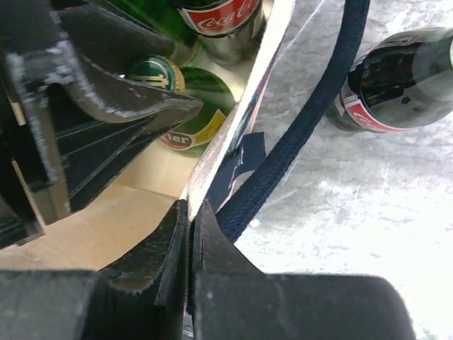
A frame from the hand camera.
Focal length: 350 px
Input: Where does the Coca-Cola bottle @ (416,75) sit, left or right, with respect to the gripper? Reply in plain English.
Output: Right for the Coca-Cola bottle @ (416,75).
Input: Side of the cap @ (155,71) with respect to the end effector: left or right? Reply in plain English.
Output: Left, I think.
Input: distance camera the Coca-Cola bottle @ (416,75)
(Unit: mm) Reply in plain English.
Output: 156 mm, roughly.
